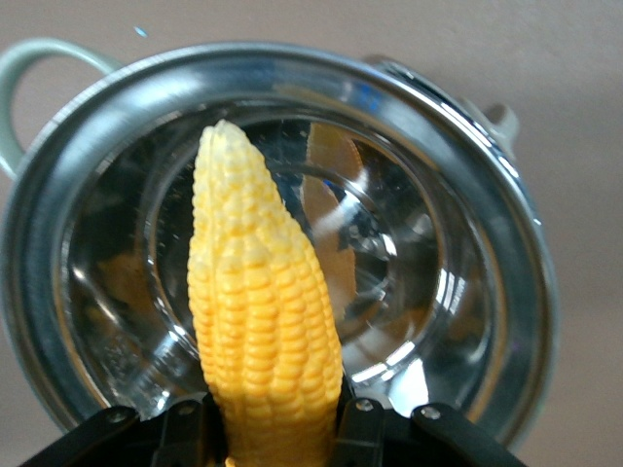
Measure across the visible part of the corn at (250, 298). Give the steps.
Actual size ≈ 4.0 cm
Edge pixels: (191, 311), (325, 282)
Size in pixels = √((325 - 191)² + (311 - 282)²) = 137 px
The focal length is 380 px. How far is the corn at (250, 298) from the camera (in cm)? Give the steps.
Distance = focal length · actual size / size in pixels = 380 · 4.0 / 137 = 11.1 cm
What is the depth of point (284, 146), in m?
0.211
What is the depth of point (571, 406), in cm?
29.9
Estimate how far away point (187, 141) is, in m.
0.168
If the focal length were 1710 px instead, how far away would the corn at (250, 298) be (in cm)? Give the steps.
Distance = focal length · actual size / size in pixels = 1710 · 4.0 / 137 = 49.9 cm
